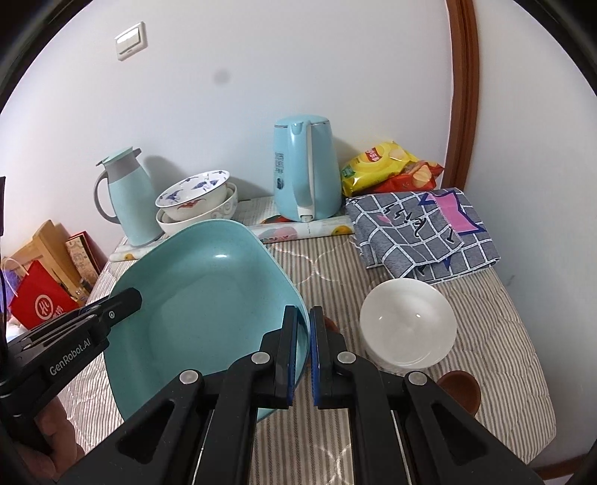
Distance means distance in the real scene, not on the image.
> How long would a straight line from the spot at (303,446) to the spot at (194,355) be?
17.5 cm.
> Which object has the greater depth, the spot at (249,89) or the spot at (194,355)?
The spot at (249,89).
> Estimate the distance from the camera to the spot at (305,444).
19.3 cm.
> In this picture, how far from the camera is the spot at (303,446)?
19.1 cm.
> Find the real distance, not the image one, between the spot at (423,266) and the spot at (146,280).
37.5 cm.
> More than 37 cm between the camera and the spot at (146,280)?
No.
